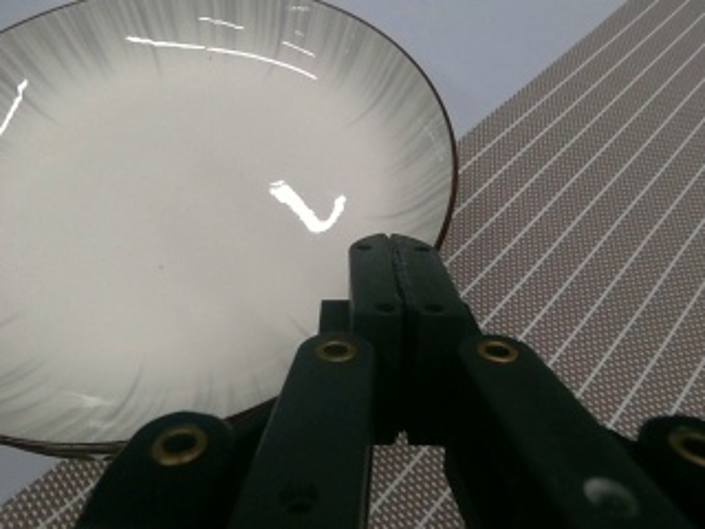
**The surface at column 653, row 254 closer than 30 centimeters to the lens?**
Yes.

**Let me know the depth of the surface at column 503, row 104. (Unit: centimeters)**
23.5

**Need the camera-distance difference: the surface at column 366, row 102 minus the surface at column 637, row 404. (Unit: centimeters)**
3.6

